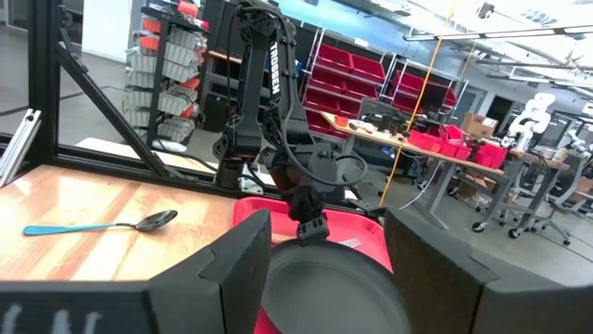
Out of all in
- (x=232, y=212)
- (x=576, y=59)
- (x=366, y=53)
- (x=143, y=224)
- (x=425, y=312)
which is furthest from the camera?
(x=576, y=59)

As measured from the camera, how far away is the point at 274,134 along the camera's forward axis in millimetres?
489

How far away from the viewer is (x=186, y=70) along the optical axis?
225.8 centimetres

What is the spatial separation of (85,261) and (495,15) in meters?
4.96

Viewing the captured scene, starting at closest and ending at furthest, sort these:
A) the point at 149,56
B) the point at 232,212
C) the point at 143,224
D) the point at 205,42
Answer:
the point at 143,224 → the point at 232,212 → the point at 149,56 → the point at 205,42

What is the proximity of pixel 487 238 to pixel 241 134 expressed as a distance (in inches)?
123.13

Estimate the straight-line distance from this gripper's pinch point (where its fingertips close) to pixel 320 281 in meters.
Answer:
0.39

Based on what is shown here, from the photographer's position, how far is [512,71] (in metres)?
4.66

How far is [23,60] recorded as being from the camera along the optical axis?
12.391 feet

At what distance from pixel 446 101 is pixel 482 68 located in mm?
1580

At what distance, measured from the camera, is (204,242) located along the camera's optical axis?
484mm

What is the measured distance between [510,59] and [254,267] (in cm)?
585.2

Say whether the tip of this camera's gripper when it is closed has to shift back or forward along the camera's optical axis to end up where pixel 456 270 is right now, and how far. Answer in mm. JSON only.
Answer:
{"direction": "back", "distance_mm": 45}

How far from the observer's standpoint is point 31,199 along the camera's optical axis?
1.507ft

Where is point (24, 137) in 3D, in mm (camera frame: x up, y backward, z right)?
(51, -501, -461)

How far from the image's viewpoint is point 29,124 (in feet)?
1.67

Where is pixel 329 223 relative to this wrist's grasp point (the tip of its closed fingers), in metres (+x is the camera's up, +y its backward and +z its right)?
(-0.104, -0.557, 0.061)

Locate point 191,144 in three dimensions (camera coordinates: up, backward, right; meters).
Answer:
(0.228, -2.898, -1.027)

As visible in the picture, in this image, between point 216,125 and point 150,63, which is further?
point 216,125

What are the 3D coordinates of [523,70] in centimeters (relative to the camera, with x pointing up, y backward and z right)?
(150.6, -460.8, 353.3)

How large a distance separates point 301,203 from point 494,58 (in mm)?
5468

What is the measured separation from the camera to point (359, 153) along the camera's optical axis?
9.883 feet

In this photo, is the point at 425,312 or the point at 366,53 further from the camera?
the point at 366,53

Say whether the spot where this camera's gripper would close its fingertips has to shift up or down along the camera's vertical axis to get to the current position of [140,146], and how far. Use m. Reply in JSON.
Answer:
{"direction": "up", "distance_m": 0.061}

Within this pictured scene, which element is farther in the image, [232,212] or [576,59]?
[576,59]

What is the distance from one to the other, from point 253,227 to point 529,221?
13.085 ft

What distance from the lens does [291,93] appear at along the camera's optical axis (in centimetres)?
50.6
